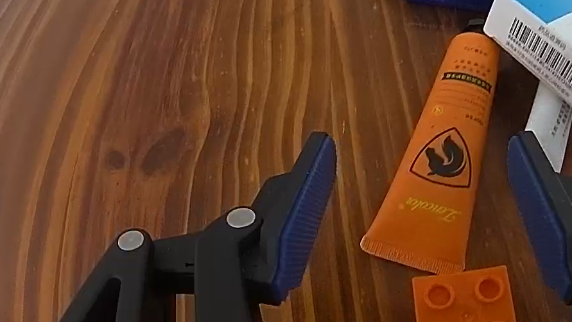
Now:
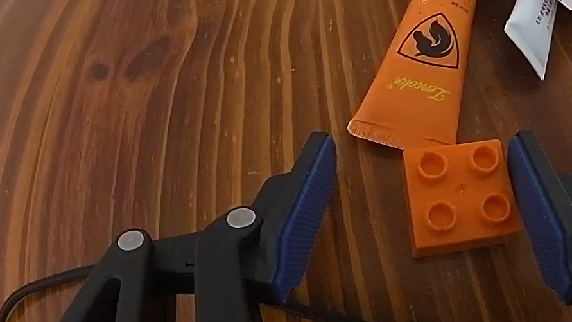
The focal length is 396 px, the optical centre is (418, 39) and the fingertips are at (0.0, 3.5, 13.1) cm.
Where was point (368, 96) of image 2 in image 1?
[380, 214]
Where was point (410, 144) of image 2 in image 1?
[420, 264]
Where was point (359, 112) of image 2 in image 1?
[371, 230]
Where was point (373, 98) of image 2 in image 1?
[385, 218]
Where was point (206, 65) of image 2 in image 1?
[220, 164]
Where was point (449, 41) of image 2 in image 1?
[462, 159]
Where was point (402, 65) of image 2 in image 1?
[414, 185]
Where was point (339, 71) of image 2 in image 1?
[353, 181]
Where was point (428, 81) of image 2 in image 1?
[439, 202]
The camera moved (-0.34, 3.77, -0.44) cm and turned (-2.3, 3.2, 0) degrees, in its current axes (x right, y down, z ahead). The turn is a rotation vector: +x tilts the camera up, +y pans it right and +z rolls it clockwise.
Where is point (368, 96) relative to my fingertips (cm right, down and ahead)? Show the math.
In image 1: (380, 214)
Lens distortion: too large to triangulate
Depth: about 13.9 cm
Right of the camera = (x - centre x) * depth / focal length = (368 - 418) * 13.9 / 396 = -1.8 cm
Down from the camera = (y - centre y) * depth / focal length = (96 - 39) * 13.9 / 396 = 2.0 cm
Offset = (right, down, depth) - fingertips = (-1.8, 2.0, 13.9) - (0.0, 3.5, 13.1) = (-1.8, -1.5, 0.8) cm
Would the fingertips close on that exact spot? maybe
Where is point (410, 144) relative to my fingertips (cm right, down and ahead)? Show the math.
In image 1: (420, 264)
Lens distortion: too large to triangulate
Depth: about 12.9 cm
Right of the camera = (x - centre x) * depth / focal length = (410 - 418) * 12.9 / 396 = -0.3 cm
Down from the camera = (y - centre y) * depth / focal length = (144 - 39) * 12.9 / 396 = 3.4 cm
Offset = (right, down, depth) - fingertips = (-0.3, 3.4, 12.9) - (0.0, 3.5, 13.1) = (-0.3, -0.1, -0.2) cm
Would the fingertips close on that exact spot? yes
